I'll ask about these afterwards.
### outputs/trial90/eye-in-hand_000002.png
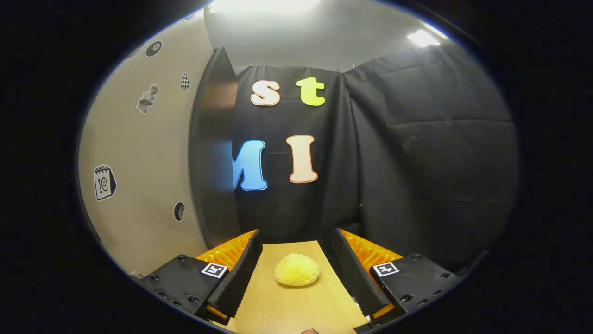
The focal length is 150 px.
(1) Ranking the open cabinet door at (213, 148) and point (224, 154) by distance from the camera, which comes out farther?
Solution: point (224, 154)
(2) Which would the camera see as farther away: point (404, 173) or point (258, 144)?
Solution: point (258, 144)
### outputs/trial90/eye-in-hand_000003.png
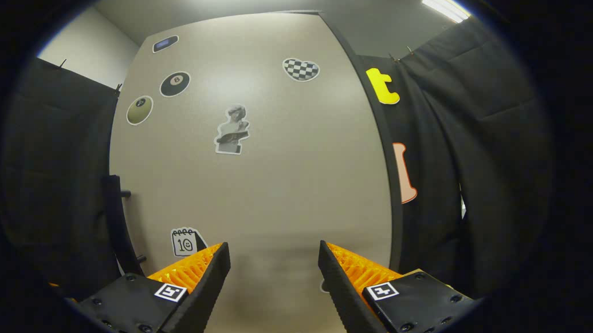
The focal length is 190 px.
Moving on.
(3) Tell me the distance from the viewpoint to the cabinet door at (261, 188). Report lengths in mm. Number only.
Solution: 182
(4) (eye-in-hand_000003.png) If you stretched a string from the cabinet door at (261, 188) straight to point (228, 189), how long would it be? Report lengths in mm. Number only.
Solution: 34
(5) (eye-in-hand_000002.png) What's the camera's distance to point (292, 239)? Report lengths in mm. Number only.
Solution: 895
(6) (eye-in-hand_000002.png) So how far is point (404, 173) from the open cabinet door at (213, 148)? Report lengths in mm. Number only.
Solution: 799
